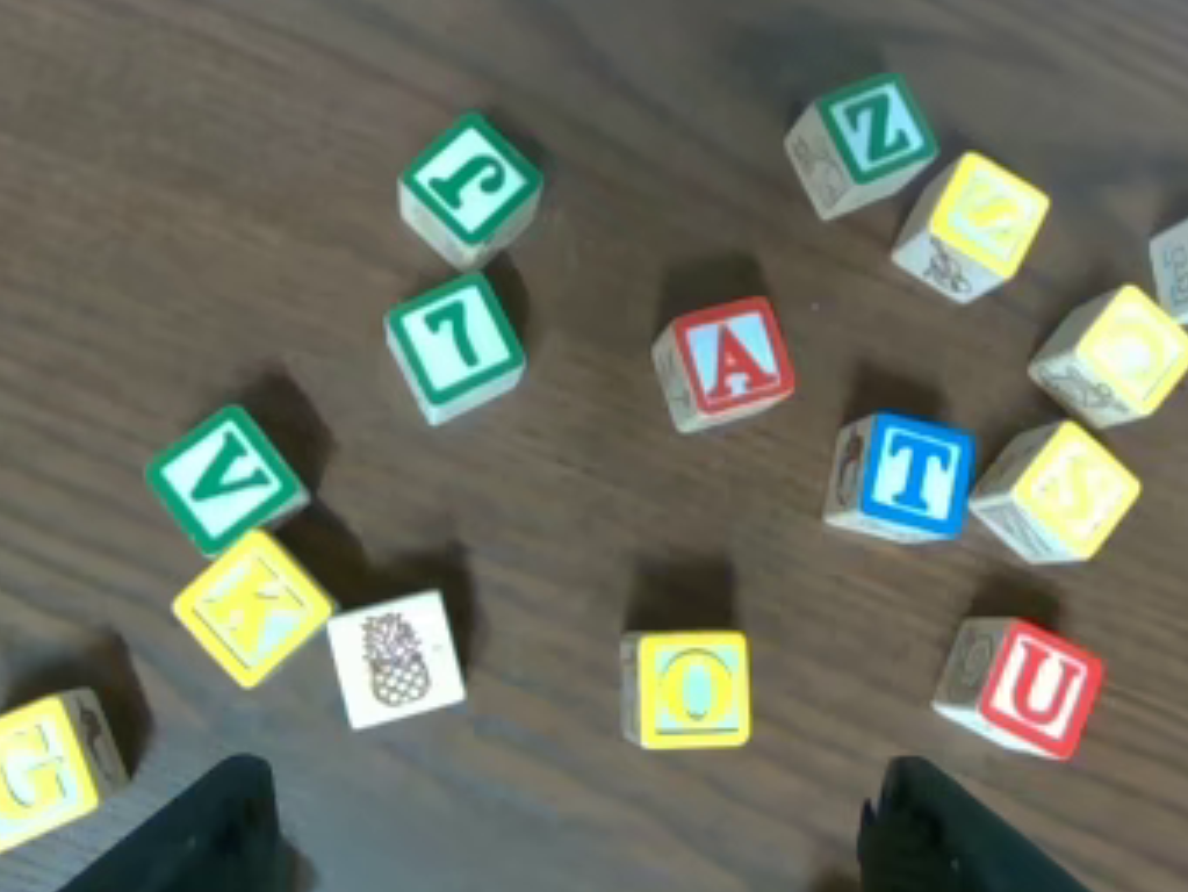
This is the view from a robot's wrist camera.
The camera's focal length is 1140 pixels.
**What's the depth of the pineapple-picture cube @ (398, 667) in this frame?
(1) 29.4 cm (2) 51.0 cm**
1

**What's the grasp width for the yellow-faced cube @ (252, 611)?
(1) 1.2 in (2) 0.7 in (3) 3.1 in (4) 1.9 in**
1

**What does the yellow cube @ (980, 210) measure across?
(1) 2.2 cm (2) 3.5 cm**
2

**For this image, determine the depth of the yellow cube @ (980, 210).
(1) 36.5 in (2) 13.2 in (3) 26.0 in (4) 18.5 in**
2

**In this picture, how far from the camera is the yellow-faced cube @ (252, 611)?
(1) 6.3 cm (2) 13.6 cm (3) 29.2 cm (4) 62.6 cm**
3

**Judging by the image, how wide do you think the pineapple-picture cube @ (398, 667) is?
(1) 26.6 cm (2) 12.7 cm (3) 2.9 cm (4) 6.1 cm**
3

